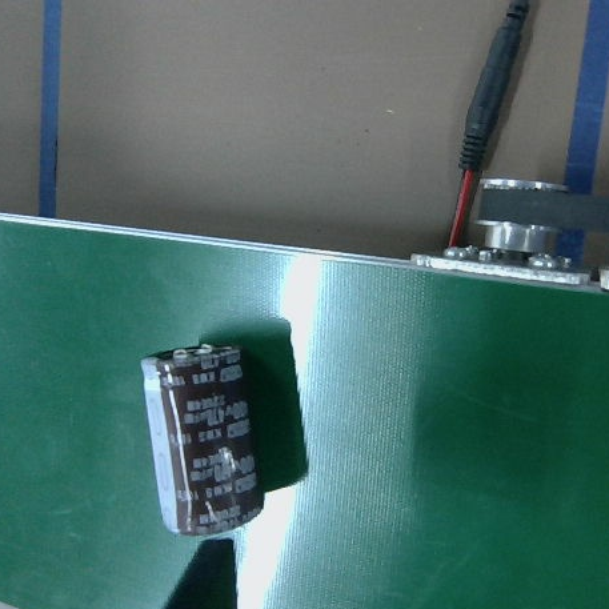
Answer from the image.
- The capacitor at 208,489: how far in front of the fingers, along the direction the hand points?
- 27 millimetres.
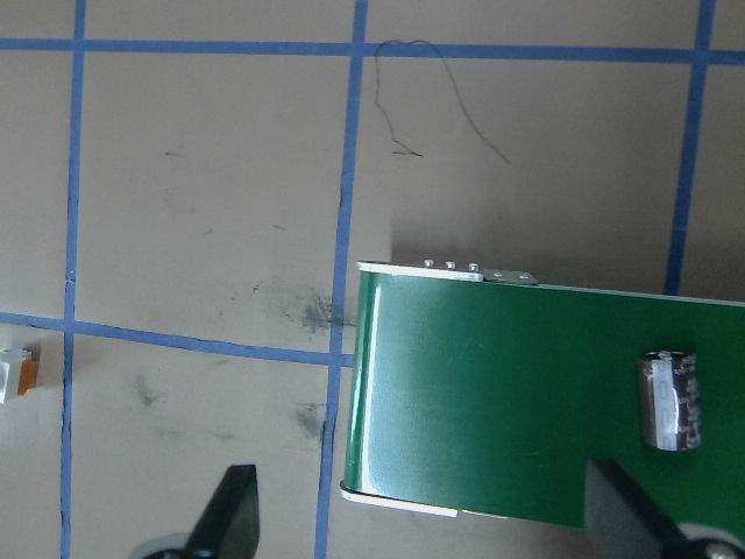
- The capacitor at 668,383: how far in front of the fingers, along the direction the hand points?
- 154 millimetres.
